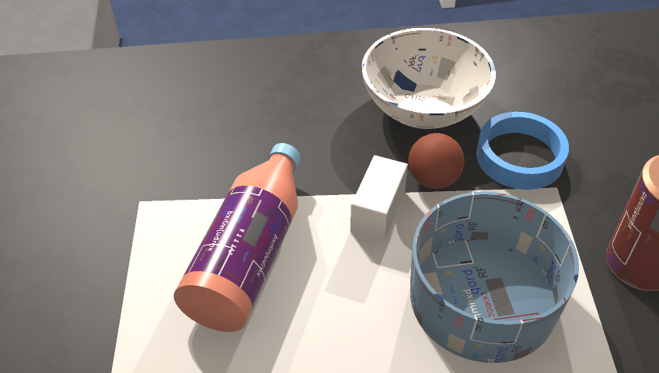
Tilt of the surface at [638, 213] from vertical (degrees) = 0 degrees
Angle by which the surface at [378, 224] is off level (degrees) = 90 degrees
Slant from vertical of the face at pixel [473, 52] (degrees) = 13 degrees
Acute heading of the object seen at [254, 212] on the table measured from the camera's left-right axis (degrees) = 72 degrees
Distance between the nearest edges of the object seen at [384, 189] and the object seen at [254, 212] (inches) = 2 inches
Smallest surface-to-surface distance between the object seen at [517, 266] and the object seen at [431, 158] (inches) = 2 inches
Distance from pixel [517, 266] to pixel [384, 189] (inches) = 6 inches
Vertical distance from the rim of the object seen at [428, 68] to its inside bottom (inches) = 2 inches
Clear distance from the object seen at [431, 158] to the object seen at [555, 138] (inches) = 1 inch
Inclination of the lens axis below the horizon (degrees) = 48 degrees
